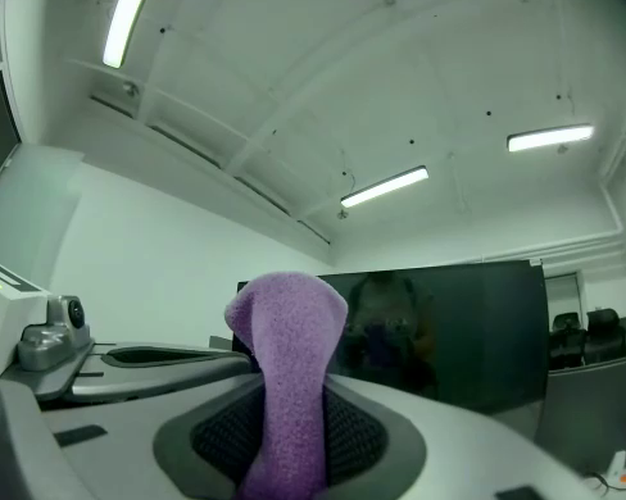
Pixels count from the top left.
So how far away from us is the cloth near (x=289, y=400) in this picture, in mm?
The cloth near (x=289, y=400) sits 74 mm from the camera.

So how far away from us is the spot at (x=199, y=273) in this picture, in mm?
The spot at (x=199, y=273) sits 2033 mm from the camera.

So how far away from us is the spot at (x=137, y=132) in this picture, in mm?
The spot at (x=137, y=132) sits 1838 mm from the camera.

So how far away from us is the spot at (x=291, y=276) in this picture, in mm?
The spot at (x=291, y=276) sits 115 mm from the camera.

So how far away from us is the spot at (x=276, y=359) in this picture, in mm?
The spot at (x=276, y=359) sits 88 mm from the camera.

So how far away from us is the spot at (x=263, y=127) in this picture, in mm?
The spot at (x=263, y=127) sits 2205 mm from the camera.

